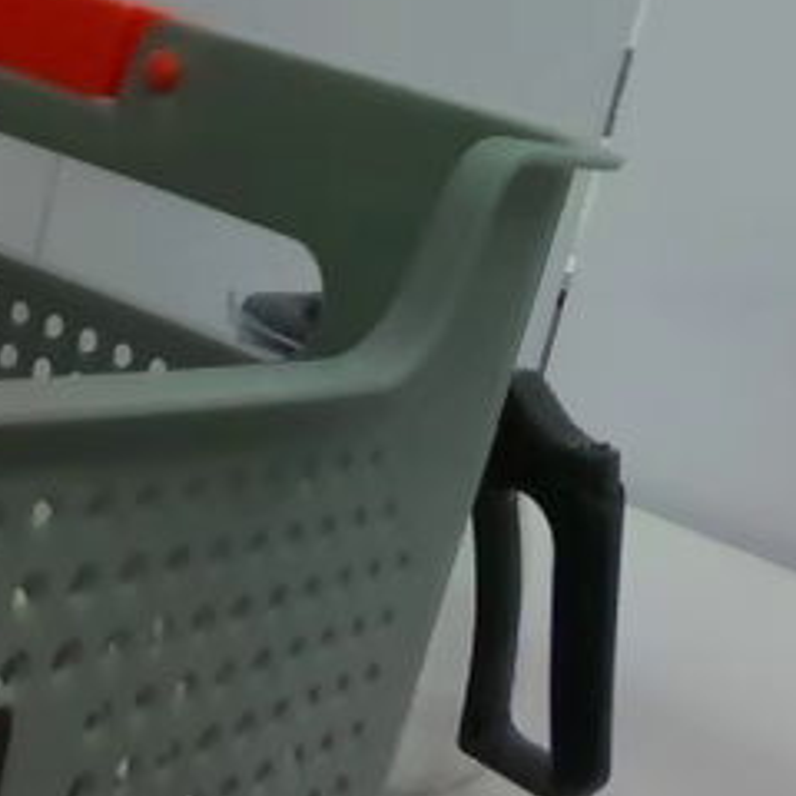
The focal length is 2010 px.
| estimated depth of the black handle located at (x=545, y=459) (centimeters) | 52 |
| the black handle located at (x=545, y=459) length (centimeters) | 10 |
